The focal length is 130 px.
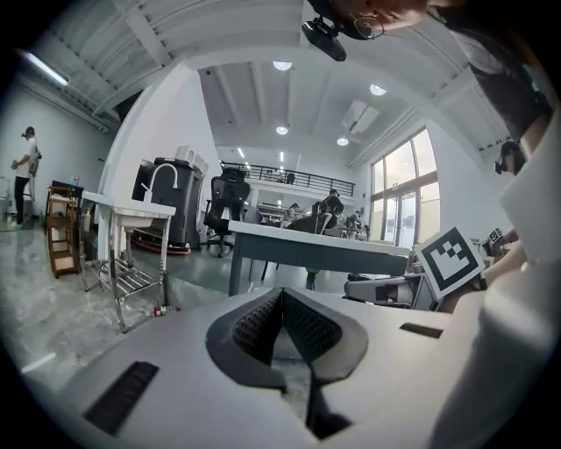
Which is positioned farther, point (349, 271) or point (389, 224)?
point (389, 224)

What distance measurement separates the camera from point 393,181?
4186 millimetres

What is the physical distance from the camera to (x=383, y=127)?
12.324ft

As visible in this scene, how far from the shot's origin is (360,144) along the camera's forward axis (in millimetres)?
5349

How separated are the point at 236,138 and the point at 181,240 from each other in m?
7.37

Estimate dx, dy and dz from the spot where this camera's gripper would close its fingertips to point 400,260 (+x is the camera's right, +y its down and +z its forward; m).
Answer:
(0.457, 0.090, 0.293)

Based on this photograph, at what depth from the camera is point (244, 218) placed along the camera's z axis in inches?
86.07

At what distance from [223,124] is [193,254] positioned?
7.93 metres

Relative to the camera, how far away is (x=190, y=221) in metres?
1.37

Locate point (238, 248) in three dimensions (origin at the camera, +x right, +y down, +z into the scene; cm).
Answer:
(-13.3, 7.8, 40.9)

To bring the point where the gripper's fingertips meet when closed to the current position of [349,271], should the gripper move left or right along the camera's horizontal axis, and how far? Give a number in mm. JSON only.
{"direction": "right", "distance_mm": 224}

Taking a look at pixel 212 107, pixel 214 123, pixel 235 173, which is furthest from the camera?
pixel 214 123

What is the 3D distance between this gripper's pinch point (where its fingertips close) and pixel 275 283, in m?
1.08

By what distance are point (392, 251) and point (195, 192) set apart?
1.80 metres

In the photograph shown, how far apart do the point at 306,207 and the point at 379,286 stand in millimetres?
7521

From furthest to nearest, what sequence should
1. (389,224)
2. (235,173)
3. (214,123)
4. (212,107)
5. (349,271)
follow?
(214,123)
(212,107)
(389,224)
(235,173)
(349,271)

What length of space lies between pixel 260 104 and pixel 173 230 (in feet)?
22.35

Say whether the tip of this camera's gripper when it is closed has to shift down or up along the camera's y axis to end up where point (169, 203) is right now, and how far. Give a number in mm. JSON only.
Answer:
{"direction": "up", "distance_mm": 272}

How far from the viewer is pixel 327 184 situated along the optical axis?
6.75 meters

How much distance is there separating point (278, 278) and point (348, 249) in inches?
37.67

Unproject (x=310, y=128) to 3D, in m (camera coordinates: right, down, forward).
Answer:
(1.560, -4.947, 5.909)

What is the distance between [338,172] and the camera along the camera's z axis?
6.71 meters

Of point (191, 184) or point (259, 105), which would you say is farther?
point (259, 105)

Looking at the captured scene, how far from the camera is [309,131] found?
6.16 meters

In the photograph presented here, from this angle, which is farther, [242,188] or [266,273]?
[242,188]

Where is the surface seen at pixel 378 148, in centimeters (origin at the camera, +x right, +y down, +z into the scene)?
(435.2, -336.9, 466.0)

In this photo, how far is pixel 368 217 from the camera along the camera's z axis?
5.43 m
